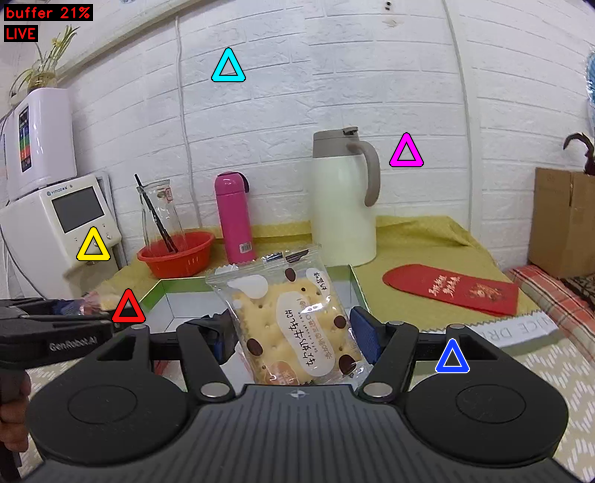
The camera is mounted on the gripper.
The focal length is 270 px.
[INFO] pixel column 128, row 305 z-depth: 0.189 m.
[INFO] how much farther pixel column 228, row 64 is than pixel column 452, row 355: 0.473 m.
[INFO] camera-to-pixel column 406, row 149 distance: 0.556 m.
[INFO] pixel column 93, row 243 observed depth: 0.585 m.
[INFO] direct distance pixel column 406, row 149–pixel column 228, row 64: 0.455 m.
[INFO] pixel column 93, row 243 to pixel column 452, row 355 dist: 0.784 m.
